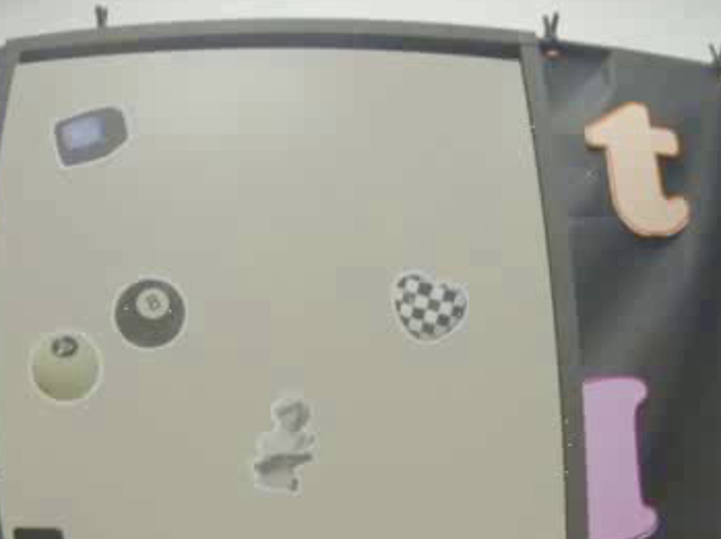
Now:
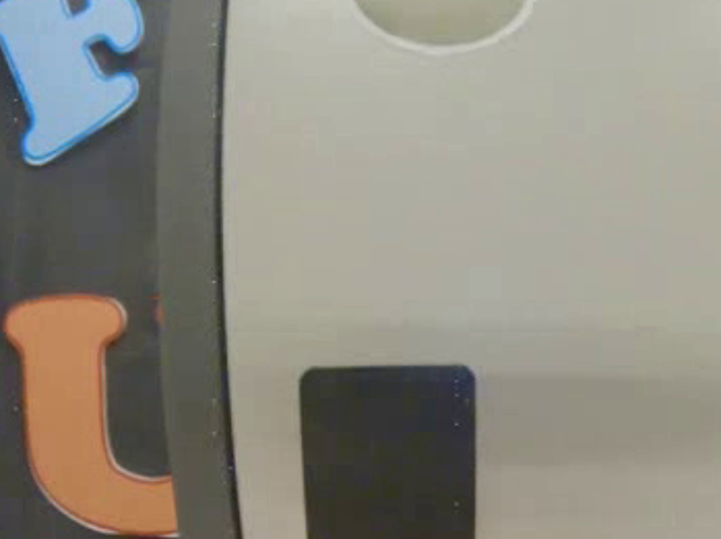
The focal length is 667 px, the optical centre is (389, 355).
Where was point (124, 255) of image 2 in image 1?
out of view
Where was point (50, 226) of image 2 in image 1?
out of view
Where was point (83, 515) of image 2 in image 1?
out of view
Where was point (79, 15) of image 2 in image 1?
out of view
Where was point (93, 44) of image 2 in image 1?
out of view
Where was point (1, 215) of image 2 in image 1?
out of view
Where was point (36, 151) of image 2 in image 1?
out of view
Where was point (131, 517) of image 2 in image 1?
out of view
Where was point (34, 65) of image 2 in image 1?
out of view
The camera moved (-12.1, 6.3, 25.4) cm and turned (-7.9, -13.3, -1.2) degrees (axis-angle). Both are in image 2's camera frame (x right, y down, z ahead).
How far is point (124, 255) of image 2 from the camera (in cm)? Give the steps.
Match in image 1: out of view, so can't triangulate
Depth by eye: about 70.8 cm
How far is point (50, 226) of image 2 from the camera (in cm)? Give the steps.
Match in image 1: out of view, so can't triangulate
Depth by eye: about 71.7 cm
